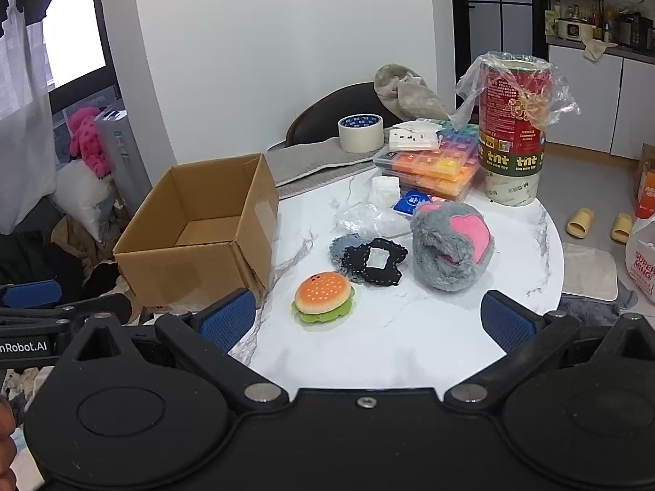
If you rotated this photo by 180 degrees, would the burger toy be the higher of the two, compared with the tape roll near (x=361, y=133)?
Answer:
Yes
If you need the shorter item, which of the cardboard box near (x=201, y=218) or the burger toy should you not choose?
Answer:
The cardboard box
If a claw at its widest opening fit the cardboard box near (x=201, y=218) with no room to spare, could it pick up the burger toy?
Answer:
Yes
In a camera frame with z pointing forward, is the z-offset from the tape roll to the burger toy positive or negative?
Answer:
Negative
